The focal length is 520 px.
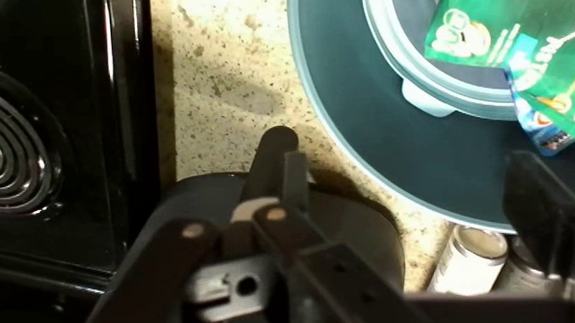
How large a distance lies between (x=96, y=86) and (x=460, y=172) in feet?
0.968

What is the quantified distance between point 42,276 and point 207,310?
514 millimetres

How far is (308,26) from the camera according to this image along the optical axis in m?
0.299

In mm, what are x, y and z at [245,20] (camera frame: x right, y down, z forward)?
(-35, -119, 428)

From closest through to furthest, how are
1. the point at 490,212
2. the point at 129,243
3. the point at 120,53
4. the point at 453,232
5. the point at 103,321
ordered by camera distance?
the point at 103,321 → the point at 490,212 → the point at 120,53 → the point at 453,232 → the point at 129,243

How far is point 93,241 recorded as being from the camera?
0.536 metres

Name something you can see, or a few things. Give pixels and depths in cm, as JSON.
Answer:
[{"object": "blue sachet", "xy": [540, 125], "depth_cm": 35.9}]

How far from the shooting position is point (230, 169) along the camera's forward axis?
0.521 metres

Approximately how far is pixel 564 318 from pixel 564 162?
30.9cm

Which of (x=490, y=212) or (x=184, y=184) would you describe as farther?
(x=184, y=184)

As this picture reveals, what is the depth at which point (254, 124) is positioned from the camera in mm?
485

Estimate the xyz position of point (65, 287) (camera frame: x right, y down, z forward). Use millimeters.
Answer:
(-230, 130, 560)

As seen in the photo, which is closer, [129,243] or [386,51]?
[386,51]

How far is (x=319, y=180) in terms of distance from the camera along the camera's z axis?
0.504 metres

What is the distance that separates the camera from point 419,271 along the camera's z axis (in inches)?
21.27

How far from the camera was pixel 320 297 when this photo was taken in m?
0.088

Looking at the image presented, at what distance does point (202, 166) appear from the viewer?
0.526m

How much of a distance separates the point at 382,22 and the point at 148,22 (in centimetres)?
21.1
